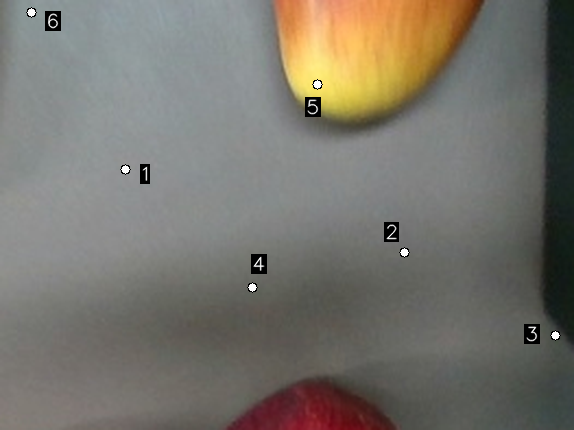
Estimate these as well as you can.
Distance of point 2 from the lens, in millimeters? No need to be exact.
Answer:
Point 2 appears at a camera distance of 279 mm.
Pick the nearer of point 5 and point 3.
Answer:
Comparing how far point 5 and point 3 are from the camera, the nearer is point 5.
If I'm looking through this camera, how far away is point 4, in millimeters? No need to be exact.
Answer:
Point 4 is at a depth of 277 mm.
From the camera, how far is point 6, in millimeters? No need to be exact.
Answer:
The camera is separated from point 6 by 261 mm.
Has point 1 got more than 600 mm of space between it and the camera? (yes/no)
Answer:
No
